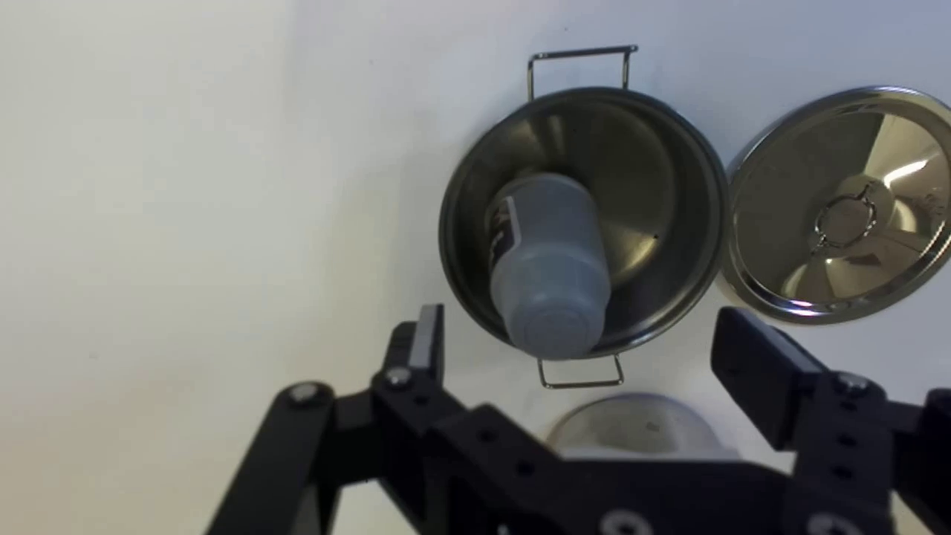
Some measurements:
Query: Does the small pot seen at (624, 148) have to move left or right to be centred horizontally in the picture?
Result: left
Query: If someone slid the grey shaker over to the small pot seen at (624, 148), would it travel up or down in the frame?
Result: up
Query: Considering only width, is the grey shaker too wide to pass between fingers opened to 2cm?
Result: Yes
